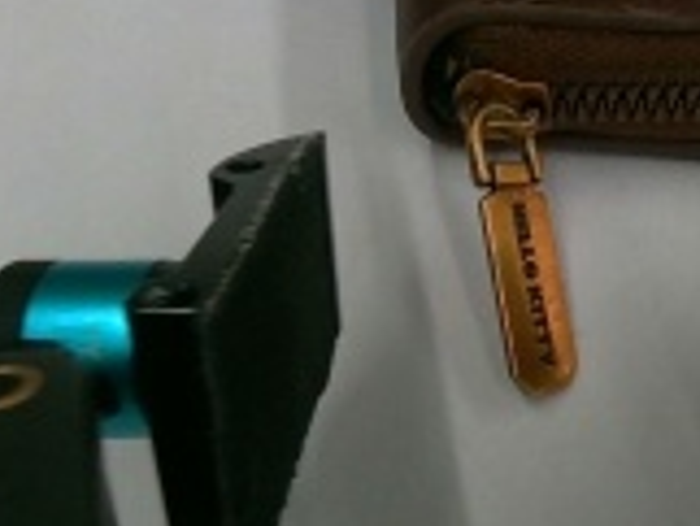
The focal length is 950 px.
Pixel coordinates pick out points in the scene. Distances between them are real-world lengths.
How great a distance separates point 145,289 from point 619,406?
0.06m

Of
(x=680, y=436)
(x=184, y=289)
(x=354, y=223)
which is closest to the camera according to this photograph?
(x=184, y=289)

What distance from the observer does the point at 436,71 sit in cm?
11.3

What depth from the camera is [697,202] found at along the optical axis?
0.12 m

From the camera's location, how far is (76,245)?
12.9 cm

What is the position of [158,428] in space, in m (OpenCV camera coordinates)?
(-0.012, 0.011, 0.065)

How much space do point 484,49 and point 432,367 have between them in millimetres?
38

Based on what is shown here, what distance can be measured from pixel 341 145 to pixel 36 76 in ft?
0.15

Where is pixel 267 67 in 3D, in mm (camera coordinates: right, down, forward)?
(-11, -28, 139)

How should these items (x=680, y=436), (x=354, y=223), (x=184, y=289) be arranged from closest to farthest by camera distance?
(x=184, y=289)
(x=680, y=436)
(x=354, y=223)

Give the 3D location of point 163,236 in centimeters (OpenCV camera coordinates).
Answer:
(-2.3, -0.3, 12.7)

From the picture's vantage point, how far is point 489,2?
10.5 centimetres

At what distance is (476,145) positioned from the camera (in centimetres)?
11.1

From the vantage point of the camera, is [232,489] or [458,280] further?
[458,280]

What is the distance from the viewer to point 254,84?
13.8cm

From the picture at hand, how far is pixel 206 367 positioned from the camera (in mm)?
63

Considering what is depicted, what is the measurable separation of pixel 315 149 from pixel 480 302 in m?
0.04

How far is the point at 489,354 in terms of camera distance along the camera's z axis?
112mm

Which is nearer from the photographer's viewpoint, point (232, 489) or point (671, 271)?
point (232, 489)

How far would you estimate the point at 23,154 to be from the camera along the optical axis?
5.41 inches

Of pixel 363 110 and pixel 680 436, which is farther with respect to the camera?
pixel 363 110

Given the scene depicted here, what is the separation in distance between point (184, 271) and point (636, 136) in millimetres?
69
